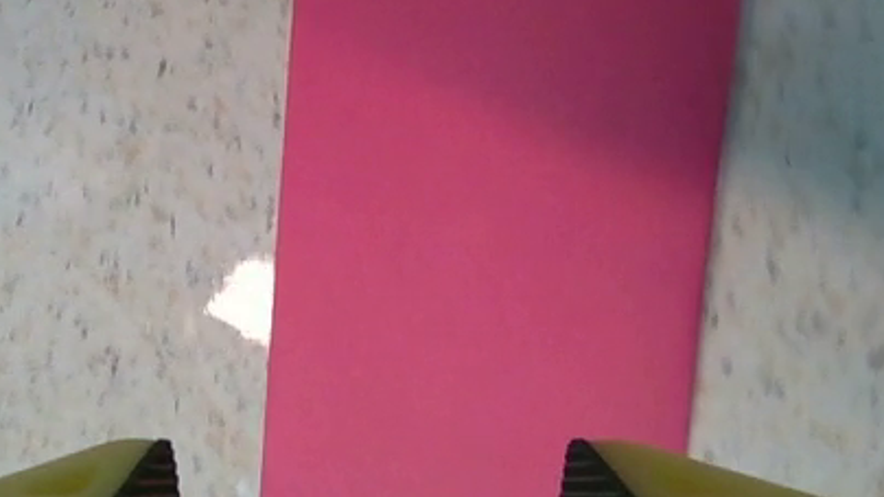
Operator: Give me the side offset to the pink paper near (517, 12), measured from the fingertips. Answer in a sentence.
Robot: I'd say 0.031 metres to the right.
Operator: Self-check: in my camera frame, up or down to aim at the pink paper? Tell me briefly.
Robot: Up, in the camera frame.
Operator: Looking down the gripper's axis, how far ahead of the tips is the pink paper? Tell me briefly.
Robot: Still 0.105 metres.
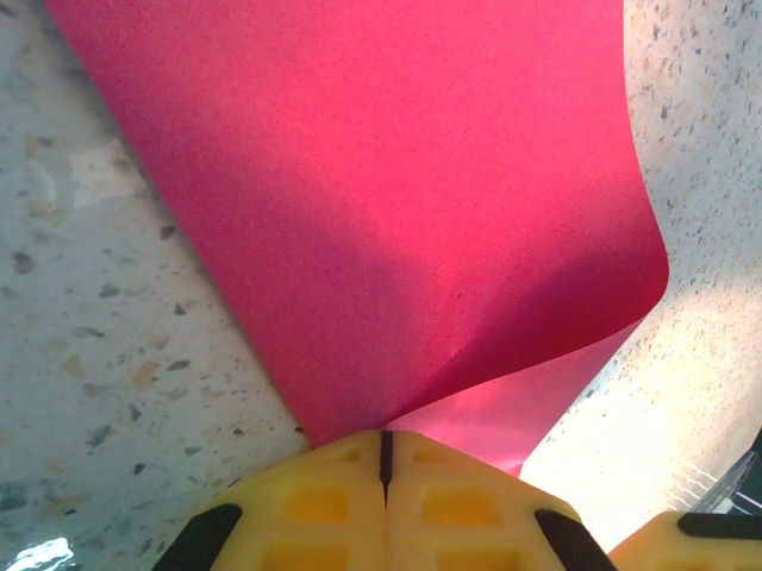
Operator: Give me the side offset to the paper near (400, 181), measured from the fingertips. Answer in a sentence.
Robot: I'd say 0.002 metres to the right.
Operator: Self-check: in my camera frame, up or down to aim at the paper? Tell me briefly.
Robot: Up, in the camera frame.
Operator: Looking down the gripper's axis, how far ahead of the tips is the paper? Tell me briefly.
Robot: Still 0.006 metres.
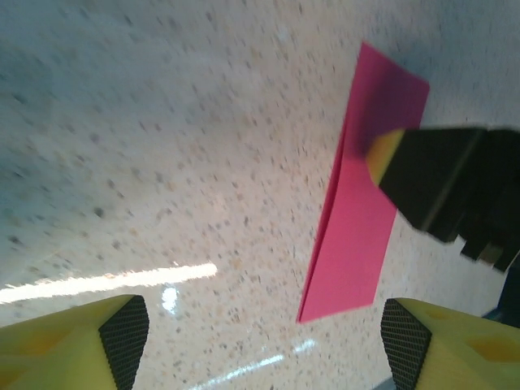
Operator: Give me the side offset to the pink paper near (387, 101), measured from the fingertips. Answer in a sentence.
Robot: I'd say 0.087 metres to the right.
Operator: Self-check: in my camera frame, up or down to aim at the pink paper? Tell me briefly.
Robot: Up, in the camera frame.
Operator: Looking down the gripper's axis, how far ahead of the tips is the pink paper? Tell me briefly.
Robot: Still 0.165 metres.
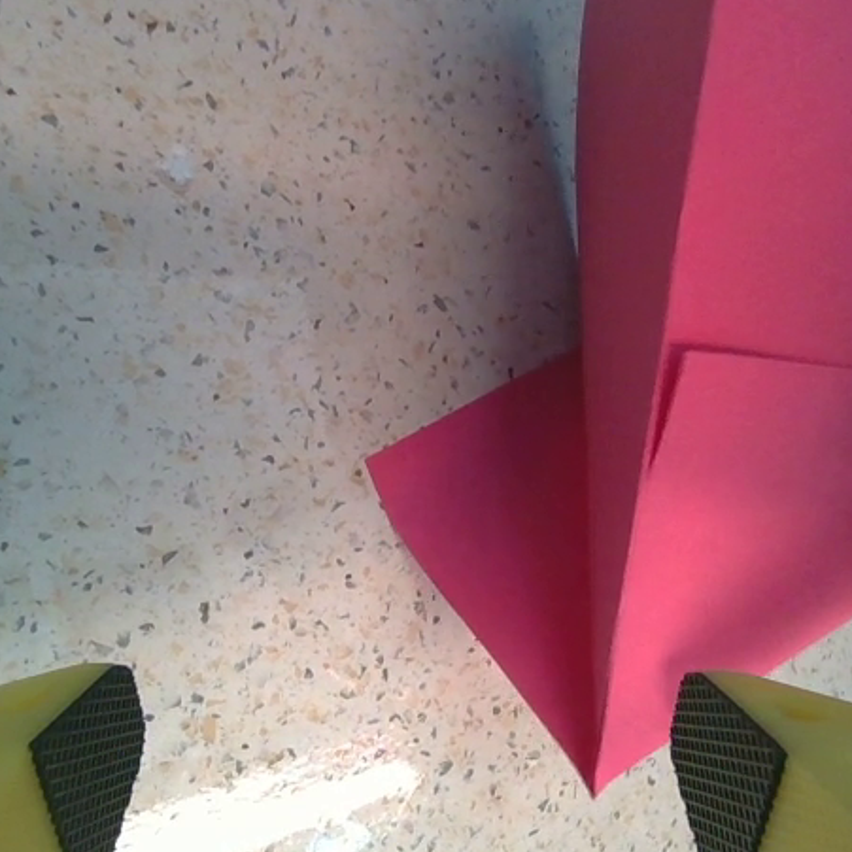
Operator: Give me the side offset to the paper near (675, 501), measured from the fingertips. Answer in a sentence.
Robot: I'd say 0.052 metres to the right.
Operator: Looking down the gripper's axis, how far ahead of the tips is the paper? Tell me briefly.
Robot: Still 0.055 metres.
